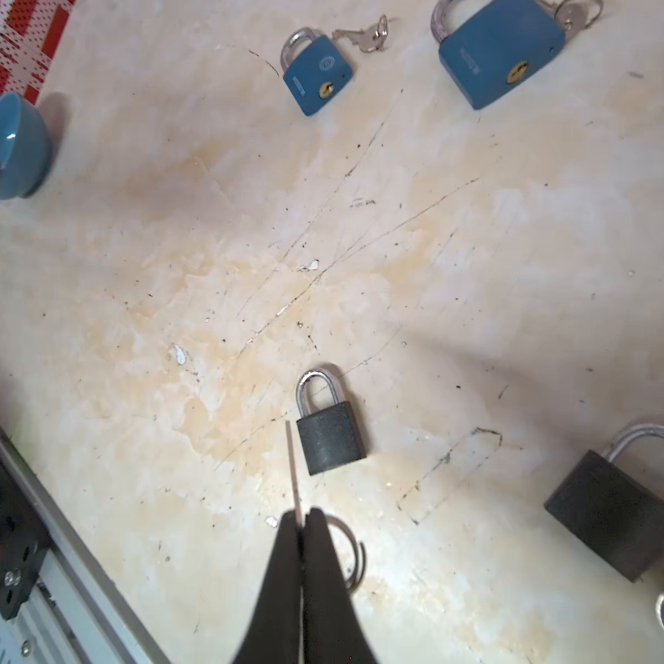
<question>Shove the floor padlock @ (509, 40) away from the black padlock @ (332, 446): does it go right or left in this picture?</question>
<answer>right</answer>
<question>If someone at the camera is told to take the rightmost of the two, which do they pick, the small silver key @ (369, 40) or the floor padlock @ (509, 40)?</question>
<answer>the floor padlock</answer>
<question>With y measured upward from the image's bottom edge, is the y of the black padlock @ (332, 446) less than the y of the small silver key @ (369, 40)?</question>
<answer>yes</answer>
